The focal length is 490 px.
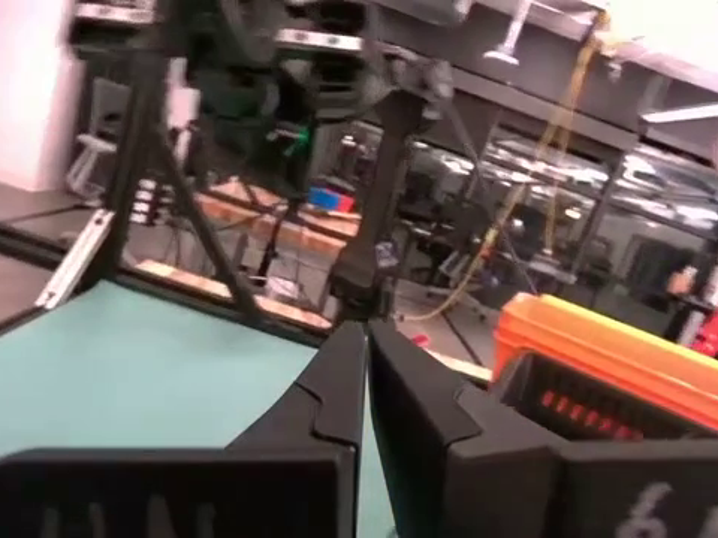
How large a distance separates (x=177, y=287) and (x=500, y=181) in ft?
13.671

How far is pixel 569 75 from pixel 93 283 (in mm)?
4515

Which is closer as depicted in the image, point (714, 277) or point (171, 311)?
point (171, 311)

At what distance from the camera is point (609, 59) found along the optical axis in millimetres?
4160

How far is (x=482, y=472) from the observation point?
51mm

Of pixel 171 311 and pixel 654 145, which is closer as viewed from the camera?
pixel 171 311

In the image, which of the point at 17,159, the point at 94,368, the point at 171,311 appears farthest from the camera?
the point at 17,159

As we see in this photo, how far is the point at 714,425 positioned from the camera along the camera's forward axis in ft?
0.776

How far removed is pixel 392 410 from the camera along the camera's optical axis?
0.083 meters

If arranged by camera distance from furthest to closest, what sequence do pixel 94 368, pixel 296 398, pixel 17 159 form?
1. pixel 17 159
2. pixel 94 368
3. pixel 296 398

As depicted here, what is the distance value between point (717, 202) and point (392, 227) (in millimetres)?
5044

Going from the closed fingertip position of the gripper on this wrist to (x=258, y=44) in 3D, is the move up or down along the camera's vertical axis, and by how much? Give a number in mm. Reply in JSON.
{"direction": "up", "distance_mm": 148}

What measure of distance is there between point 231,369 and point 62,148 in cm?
400.6

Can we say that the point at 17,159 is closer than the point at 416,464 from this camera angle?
No

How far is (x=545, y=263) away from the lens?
469.0cm

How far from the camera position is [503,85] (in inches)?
166.77

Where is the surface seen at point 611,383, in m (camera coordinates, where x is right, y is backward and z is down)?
(0.125, -0.248, 0.057)

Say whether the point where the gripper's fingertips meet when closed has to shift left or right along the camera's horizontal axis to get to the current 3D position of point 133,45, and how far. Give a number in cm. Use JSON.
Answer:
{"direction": "left", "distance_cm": 14.1}

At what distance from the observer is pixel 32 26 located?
3.272 metres

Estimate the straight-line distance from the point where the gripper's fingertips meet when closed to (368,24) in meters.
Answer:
0.248

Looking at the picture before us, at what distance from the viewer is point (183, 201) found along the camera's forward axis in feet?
2.126

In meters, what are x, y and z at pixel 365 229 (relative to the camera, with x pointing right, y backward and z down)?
(0.008, -0.670, -0.055)

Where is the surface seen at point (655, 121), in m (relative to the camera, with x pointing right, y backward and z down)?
(2.560, -4.306, -1.275)

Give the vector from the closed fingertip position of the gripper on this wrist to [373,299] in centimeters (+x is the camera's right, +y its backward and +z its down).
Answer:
(1.5, -58.5, 2.6)

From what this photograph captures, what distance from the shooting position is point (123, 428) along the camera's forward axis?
390 millimetres

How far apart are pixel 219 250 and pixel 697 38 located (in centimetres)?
441.3

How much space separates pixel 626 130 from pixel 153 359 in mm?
4782
